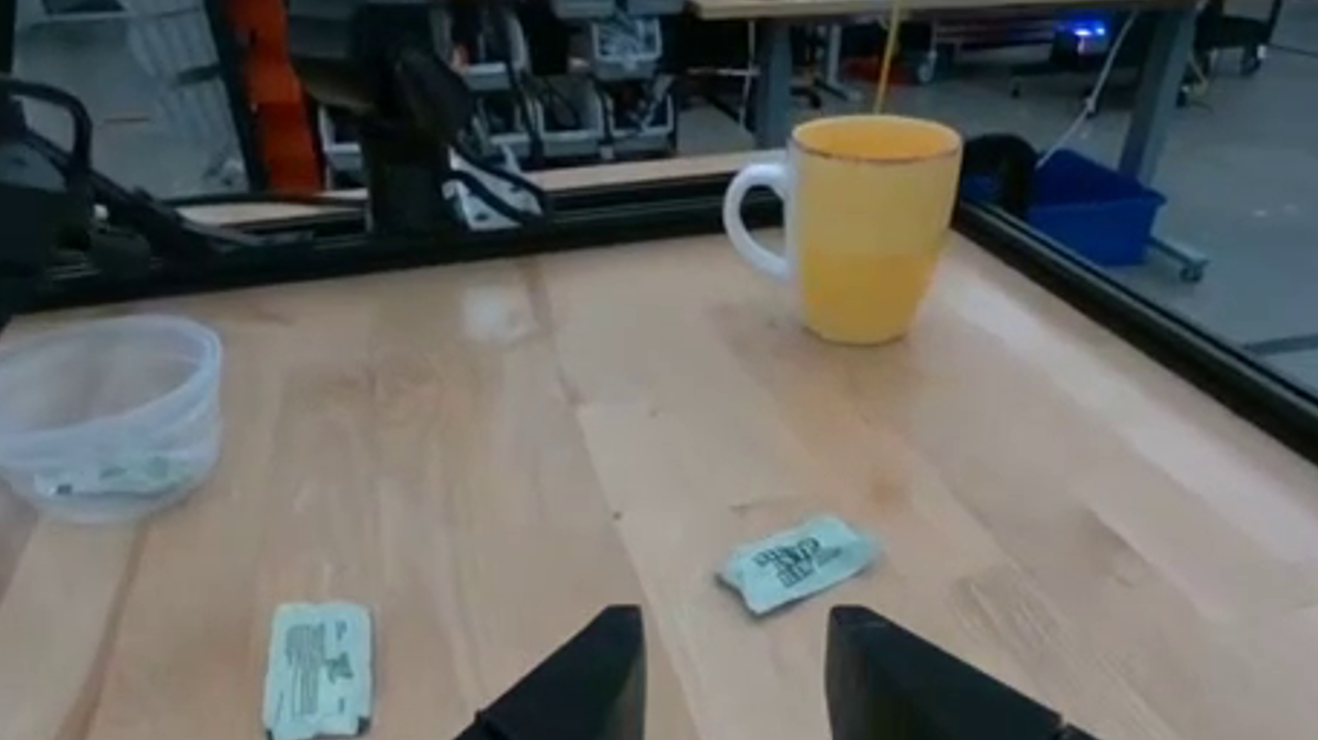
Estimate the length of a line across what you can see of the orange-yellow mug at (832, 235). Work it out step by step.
Real size ≈ 11.2 cm
Endpoints: (812, 330), (858, 115)
Size in the image = √((858 - 812)² + (330 - 115)²) = 220 px
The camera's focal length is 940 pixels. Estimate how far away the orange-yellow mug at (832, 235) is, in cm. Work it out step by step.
Distance from the camera = focal length · real size / size in the image = 940 · 11.2 / 220 = 47.9 cm
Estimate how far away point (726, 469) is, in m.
0.402
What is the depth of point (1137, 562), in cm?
34.5
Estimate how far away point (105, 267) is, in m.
0.551
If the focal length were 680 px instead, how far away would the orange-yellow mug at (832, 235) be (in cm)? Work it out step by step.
Distance from the camera = focal length · real size / size in the image = 680 · 11.2 / 220 = 34.6 cm
